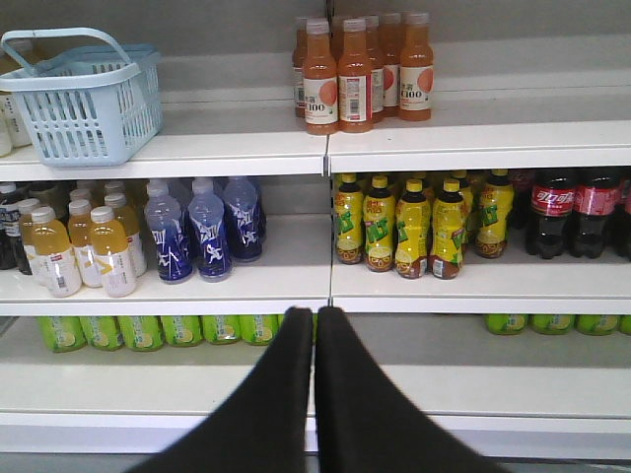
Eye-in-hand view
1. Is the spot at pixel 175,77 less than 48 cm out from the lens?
No
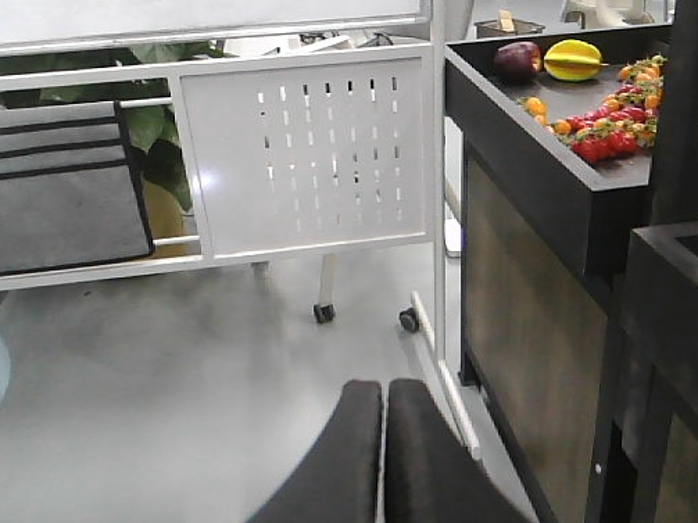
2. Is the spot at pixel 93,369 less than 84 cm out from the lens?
No
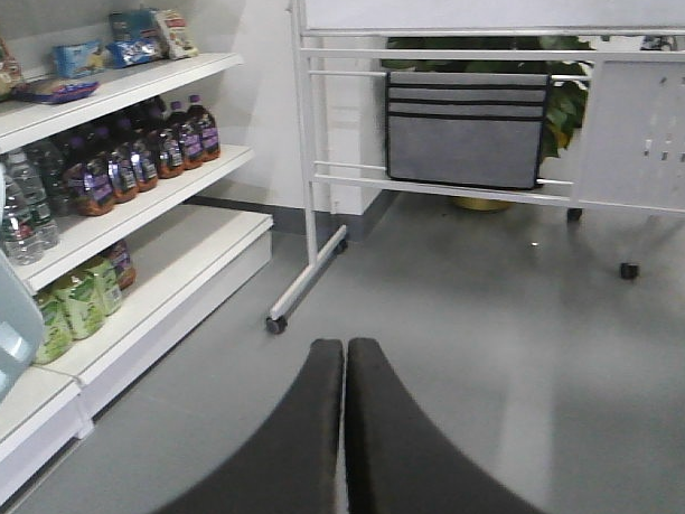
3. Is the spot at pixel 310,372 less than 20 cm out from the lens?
Yes
